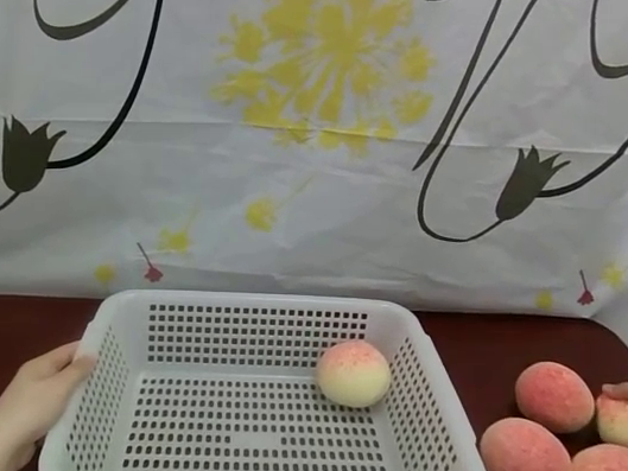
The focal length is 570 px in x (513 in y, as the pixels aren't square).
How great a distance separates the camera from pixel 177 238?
71.8cm

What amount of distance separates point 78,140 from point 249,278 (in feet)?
0.964

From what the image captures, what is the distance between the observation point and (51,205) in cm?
67.9

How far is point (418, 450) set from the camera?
1.865 feet

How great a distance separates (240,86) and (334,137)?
12.9 cm

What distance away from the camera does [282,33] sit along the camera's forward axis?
587 millimetres

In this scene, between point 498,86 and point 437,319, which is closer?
point 498,86

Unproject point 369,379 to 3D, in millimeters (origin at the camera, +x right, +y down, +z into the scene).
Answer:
(56, 164, 615)

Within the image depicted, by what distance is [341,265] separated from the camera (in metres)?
0.755

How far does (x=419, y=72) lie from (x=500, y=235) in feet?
0.901

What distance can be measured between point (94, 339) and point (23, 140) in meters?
0.254

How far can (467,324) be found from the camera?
0.964 meters

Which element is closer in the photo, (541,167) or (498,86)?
(498,86)

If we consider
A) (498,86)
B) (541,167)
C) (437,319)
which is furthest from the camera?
(437,319)

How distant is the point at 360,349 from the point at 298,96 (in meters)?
0.318

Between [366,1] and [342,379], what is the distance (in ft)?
1.452

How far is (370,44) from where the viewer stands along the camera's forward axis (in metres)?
0.612

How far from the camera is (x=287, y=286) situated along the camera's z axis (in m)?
0.767

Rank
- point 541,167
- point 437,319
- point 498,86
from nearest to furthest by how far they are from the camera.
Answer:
point 498,86, point 541,167, point 437,319

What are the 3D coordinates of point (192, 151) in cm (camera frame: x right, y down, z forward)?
(-14.4, -11.1, 65.5)

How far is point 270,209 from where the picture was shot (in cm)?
70.0

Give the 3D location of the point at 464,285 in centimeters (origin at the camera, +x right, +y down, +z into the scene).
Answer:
(20.3, 7.3, 80.5)
